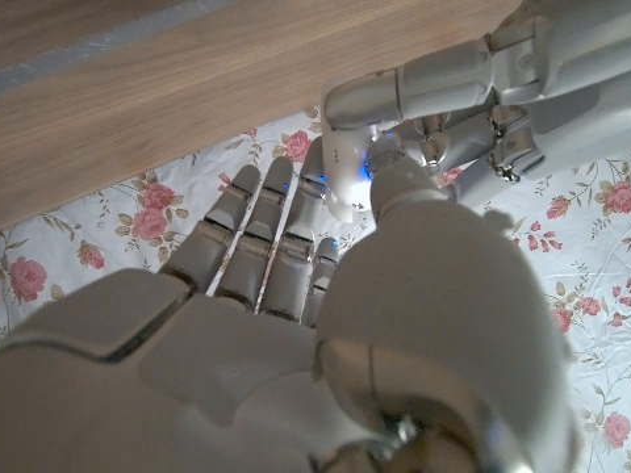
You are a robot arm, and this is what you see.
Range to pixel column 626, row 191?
About 0.576 m.
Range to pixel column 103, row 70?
About 0.259 m.
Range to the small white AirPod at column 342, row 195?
About 0.137 m.
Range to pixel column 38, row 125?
About 0.284 m.
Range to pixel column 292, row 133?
About 0.527 m.
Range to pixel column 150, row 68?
About 0.282 m.
